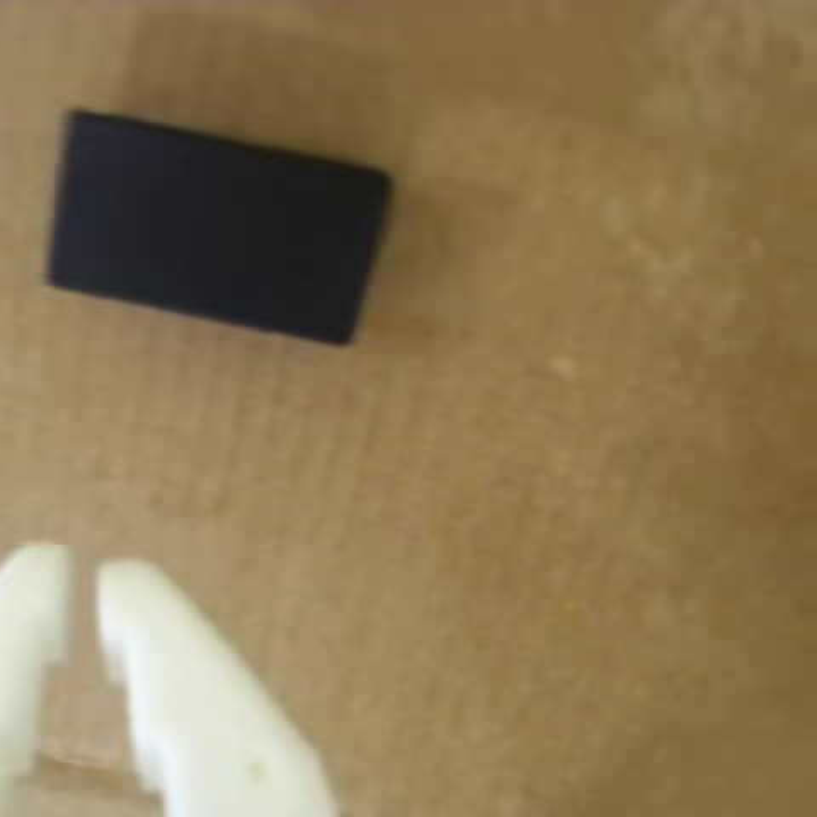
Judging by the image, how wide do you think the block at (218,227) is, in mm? 19 mm
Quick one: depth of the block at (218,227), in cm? 15.7 cm
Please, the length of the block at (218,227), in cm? 3.5 cm
